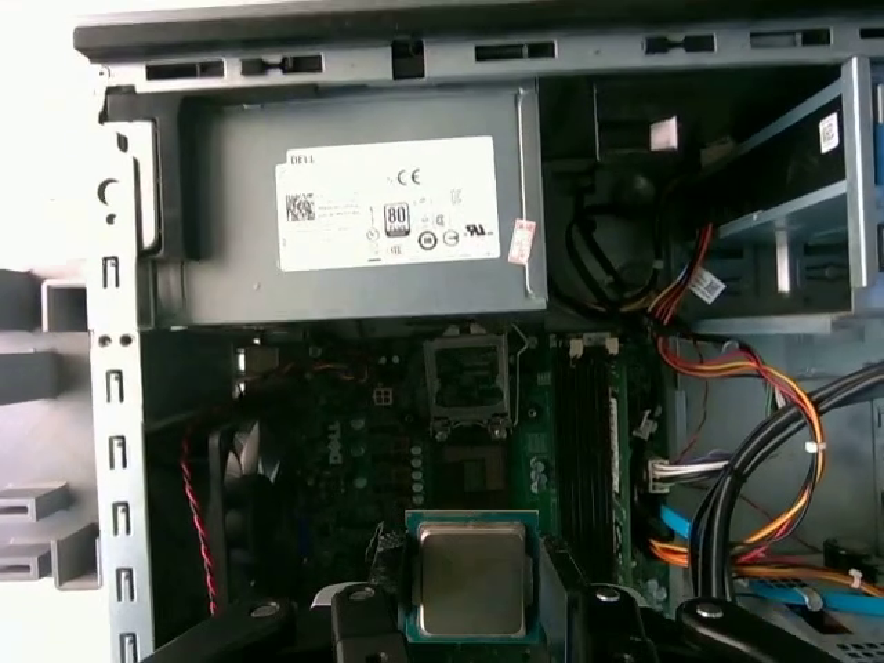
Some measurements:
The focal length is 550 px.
[request] How long is the power supply box? I need it in inches.
[reply] 5 inches
[request] how wide the power supply box is? I need it in inches.
[reply] 3 inches
[request] Would you say the socket or the power supply box is farther from the camera?
[reply] the socket
